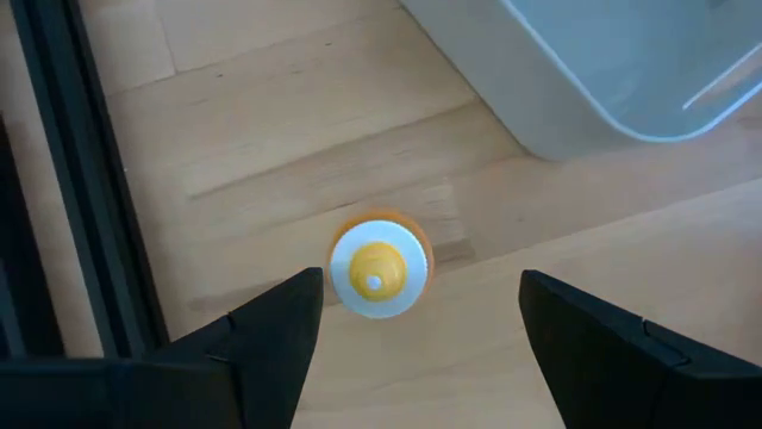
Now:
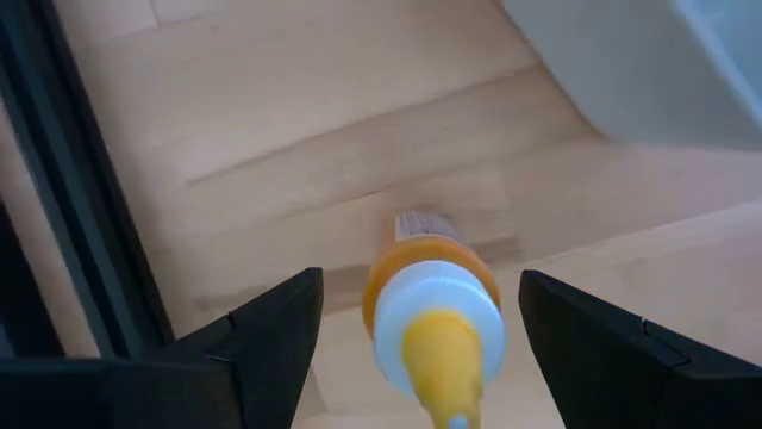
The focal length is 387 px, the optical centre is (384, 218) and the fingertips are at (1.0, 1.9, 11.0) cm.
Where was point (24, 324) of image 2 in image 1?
[35, 324]
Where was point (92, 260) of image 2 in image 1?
[106, 268]
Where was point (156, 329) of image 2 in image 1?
[153, 330]
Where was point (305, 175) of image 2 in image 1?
[290, 191]
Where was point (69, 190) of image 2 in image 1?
[92, 202]
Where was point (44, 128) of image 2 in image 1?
[77, 151]
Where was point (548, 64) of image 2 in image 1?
[483, 98]
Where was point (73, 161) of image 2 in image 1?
[97, 178]
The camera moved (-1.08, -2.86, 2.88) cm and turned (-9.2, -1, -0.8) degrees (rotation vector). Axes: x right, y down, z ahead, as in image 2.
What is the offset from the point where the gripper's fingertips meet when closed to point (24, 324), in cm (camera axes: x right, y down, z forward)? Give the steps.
In image 1: (35, 324)
Lens distortion: small
Without the rotation = (35, 324) rotated by (9.2, 1, 0.8) degrees = (56, 254)
Disparity in y = 254 - 324 = -70 px
Pixels from centre = 254 - 218 = 36 px
Depth = (focal length * move down - pixels from centre * move ahead) / disparity = (387 * (-2.86) - 36 * 2.88) / (-70) = (-1106.82 - 103.68) / (-70) = -1210.5 / (-70) = 17.3 cm
Right of the camera ~ -16.3 cm
Down from the camera ~ 4.8 cm
Offset = (right, down, depth) - fingertips = (-16.3, 4.8, 17.3) - (1.0, 1.9, 11.0) = (-17.3, 2.9, 6.3) cm
Would the fingertips close on that exact spot? no
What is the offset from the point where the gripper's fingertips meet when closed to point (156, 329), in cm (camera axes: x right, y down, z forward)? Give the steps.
In image 1: (153, 330)
Lens distortion: small
Without the rotation = (153, 330) rotated by (9.2, 1, 0.8) degrees = (168, 261)
Disparity in y = 261 - 329 = -68 px
Pixels from centre = 261 - 218 = 43 px
Depth = (focal length * move down - pixels from centre * move ahead) / disparity = (387 * (-2.86) - 43 * 2.88) / (-68) = (-1106.82 - 123.84) / (-68) = -1230.66 / (-68) = 18.1 cm
Right of the camera ~ -10.8 cm
Down from the camera ~ 5.3 cm
Offset = (right, down, depth) - fingertips = (-10.8, 5.3, 18.1) - (1.0, 1.9, 11.0) = (-11.8, 3.4, 7.1) cm
Would the fingertips close on that exact spot? no
